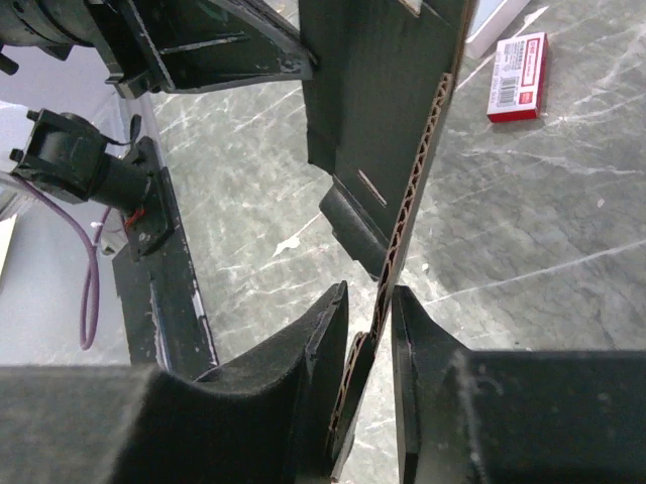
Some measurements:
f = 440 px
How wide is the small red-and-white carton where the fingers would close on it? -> 4.0 cm
